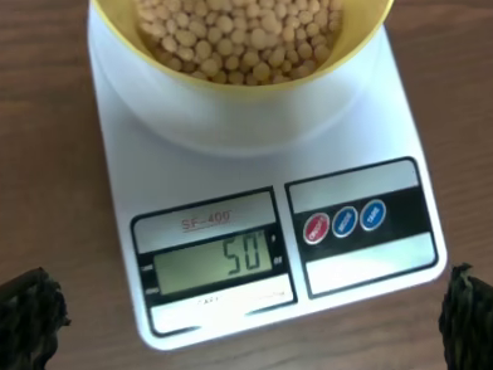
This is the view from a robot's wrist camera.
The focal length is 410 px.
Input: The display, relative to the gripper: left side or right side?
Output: left
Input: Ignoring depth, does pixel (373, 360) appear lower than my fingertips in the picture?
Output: yes
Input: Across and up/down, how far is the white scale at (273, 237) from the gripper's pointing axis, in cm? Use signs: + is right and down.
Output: (0.9, 4.6)
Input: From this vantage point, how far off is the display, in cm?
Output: 18.8
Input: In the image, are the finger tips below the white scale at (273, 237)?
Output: yes
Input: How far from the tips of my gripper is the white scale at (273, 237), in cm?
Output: 9.7
